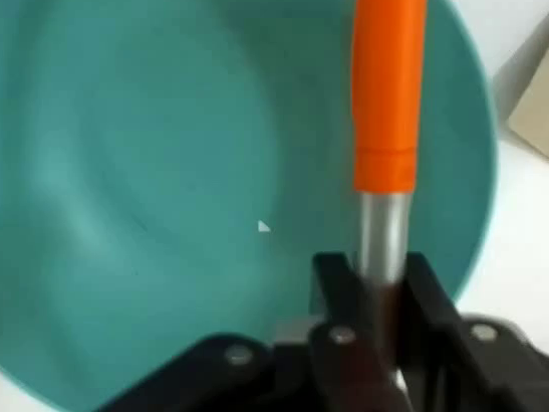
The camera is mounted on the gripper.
Tell me how far into the scene the surface at (x=278, y=81) sits, measured from the camera.
26.8 centimetres.
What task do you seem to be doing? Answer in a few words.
Moving a held utensil over a dish
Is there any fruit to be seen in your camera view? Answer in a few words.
No, no fruit is visible.
Can you tell how far the spot located at (x=388, y=48) is from the camera?
14.4 centimetres.
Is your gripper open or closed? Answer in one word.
Closed
